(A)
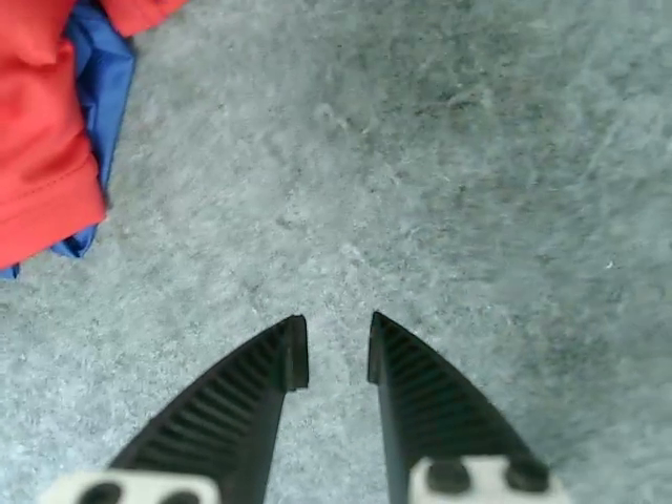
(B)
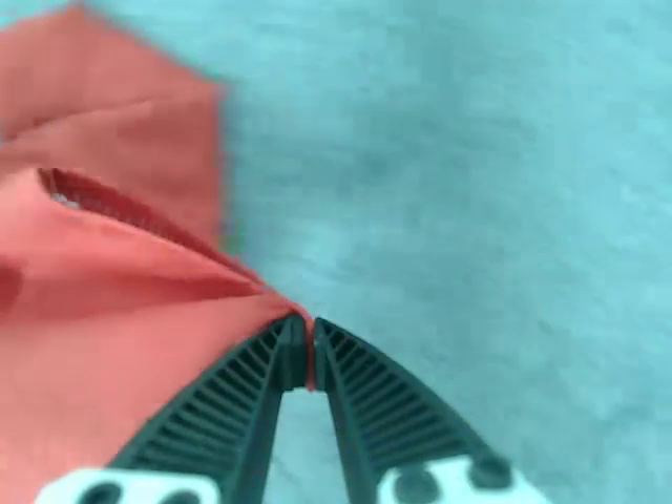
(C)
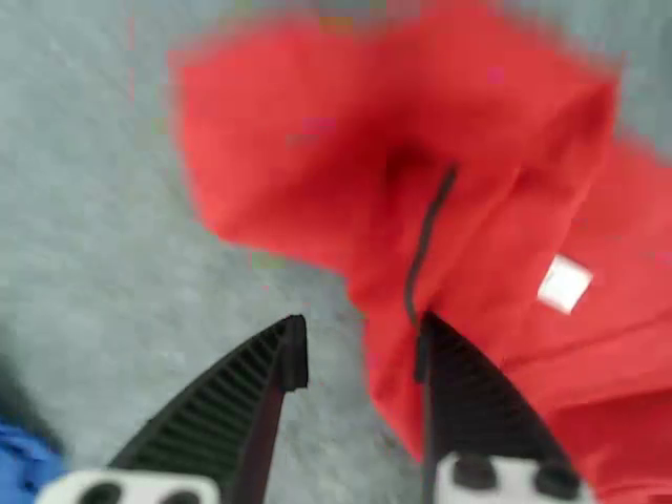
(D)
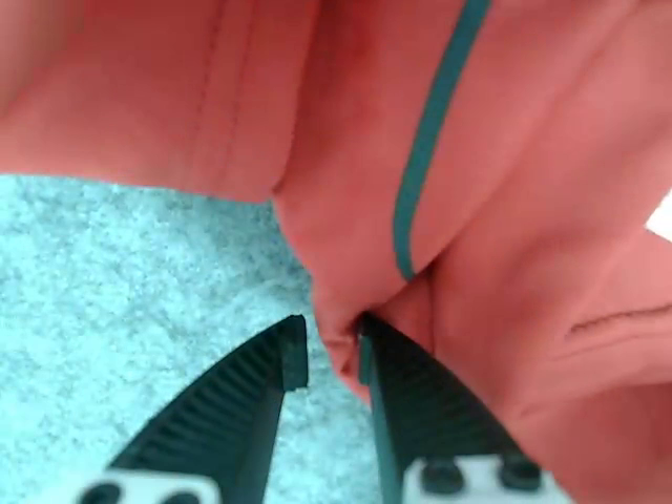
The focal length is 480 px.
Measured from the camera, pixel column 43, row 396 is 169 mm away.
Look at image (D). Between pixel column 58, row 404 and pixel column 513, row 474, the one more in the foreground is pixel column 513, row 474.
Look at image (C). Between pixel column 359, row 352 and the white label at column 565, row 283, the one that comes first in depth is the white label at column 565, row 283.
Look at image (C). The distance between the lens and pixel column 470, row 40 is 151 mm.
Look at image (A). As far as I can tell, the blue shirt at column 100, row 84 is 162 mm from the camera.
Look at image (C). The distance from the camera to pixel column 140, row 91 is 170 mm.
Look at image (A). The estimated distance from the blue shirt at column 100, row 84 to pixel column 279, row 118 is 61 mm.
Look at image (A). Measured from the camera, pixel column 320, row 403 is 215 mm away.
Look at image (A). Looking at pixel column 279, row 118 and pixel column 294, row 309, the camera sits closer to pixel column 279, row 118.
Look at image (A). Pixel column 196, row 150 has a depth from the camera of 172 mm.
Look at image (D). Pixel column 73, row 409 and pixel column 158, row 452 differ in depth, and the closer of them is pixel column 158, row 452.
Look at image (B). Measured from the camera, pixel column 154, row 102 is 158 mm away.
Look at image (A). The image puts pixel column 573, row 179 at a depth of 174 mm.
